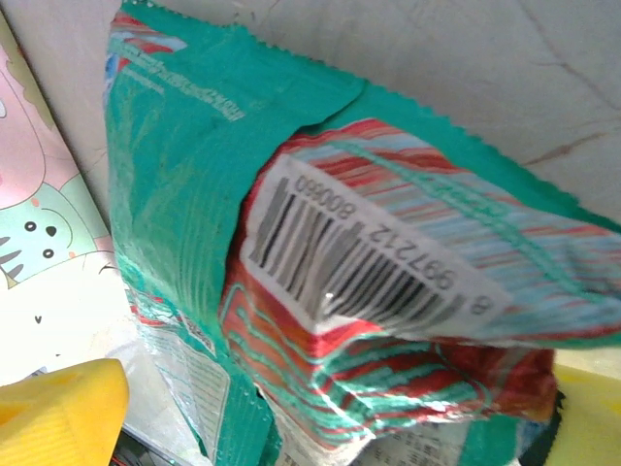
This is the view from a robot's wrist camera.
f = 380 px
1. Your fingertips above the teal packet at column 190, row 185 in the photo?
No.
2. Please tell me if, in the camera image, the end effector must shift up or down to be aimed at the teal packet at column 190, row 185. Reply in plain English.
To line up on the teal packet at column 190, row 185, the camera view shows the gripper should go up.
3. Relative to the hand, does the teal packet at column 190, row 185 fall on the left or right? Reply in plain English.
To grasp the teal packet at column 190, row 185, the jaws have to slide left.
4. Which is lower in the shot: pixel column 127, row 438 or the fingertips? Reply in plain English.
Pixel column 127, row 438 is lower in the shot.
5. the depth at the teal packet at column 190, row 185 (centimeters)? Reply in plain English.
The teal packet at column 190, row 185 has a depth from the camera of 6.7 centimetres.
